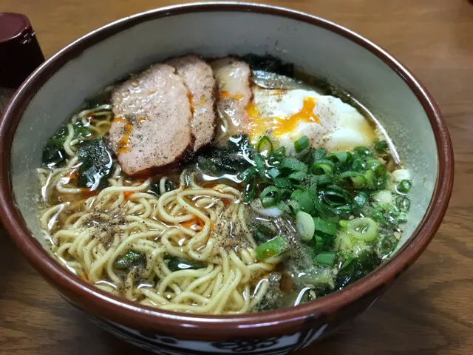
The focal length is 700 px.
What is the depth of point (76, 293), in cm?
24.3
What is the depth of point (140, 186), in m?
0.317
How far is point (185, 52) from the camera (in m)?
0.367
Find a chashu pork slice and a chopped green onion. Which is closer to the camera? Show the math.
Chashu pork slice: pixel (151, 120), depth: about 33.9 cm
Chopped green onion: pixel (272, 248), depth: about 29.0 cm
Compare the depths: 29.0 < 33.9
Answer: chopped green onion
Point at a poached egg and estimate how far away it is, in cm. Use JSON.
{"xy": [306, 120], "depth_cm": 33.8}
